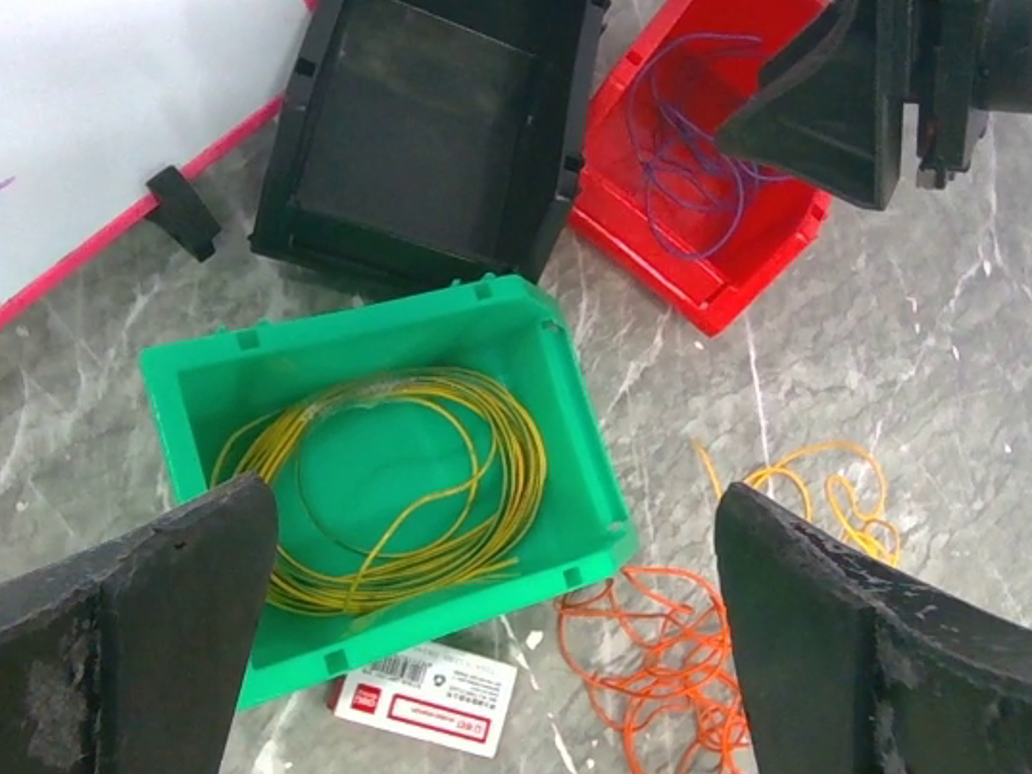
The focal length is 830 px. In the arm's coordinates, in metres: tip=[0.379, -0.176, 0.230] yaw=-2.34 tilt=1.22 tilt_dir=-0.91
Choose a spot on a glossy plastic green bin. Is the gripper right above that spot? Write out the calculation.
Glossy plastic green bin: pixel (383, 454)
Where the gripper would land: (330, 586)
Gap right in the picture ≈ 0.019 m
Gap up in the picture ≈ 0.058 m
Picture right, in the arm's axes = (cos(yaw), sin(yaw)) = (cos(-2.34), sin(-2.34)) = (-0.696, -0.718)
Picture up, in the arm's axes = (-sin(yaw), cos(yaw)) = (0.718, -0.696)
Move = gap right × picture right + gap up × picture up = 0.019 × (-0.696, -0.718) + 0.058 × (0.718, -0.696) = (0.028, -0.054) m
New position = tip + move = (0.379, -0.176) + (0.028, -0.054) = (0.407, -0.230) m
Length of the move = √(0.028² + (-0.054)²) = 0.061 m
Lined up (within 0.02 m)? 0.061 ≥ 0.02, so no
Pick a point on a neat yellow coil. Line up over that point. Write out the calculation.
Neat yellow coil: pixel (464, 556)
Where the gripper would land: (330, 586)
Gap right in the picture ≈ 0.056 m
Gap up in the picture ≈ 0.015 m
Picture right, in the arm's axes = (cos(yaw), sin(yaw)) = (cos(-2.34), sin(-2.34)) = (-0.696, -0.718)
Picture up, in the arm's axes = (-sin(yaw), cos(yaw)) = (0.718, -0.696)
Move = gap right × picture right + gap up × picture up = 0.056 × (-0.696, -0.718) + 0.015 × (0.718, -0.696) = (-0.028, -0.051) m
New position = tip + move = (0.379, -0.176) + (-0.028, -0.051) = (0.351, -0.227) m
Length of the move = √((-0.028)² + (-0.051)²) = 0.058 m
Lined up before the move (within 0.02 m)? 0.058 ≥ 0.02, so no
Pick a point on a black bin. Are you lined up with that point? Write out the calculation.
Black bin: pixel (423, 169)
Where the gripper would land: (330, 586)
Gap right in the picture ≈ 0.029 m
Gap up in the picture ≈ 0.204 m
Picture right, in the arm's axes = (cos(yaw), sin(yaw)) = (cos(-2.34), sin(-2.34)) = (-0.696, -0.718)
Picture up, in the arm's axes = (-sin(yaw), cos(yaw)) = (0.718, -0.696)
Move = gap right × picture right + gap up × picture up = 0.029 × (-0.696, -0.718) + 0.204 × (0.718, -0.696) = (0.126, -0.163) m
New position = tip + move = (0.379, -0.176) + (0.126, -0.163) = (0.505, -0.339) m
Length of the move = √(0.126² + (-0.163)²) = 0.206 m
Lined up (within 0.02 m)? 0.206 ≥ 0.02, so no
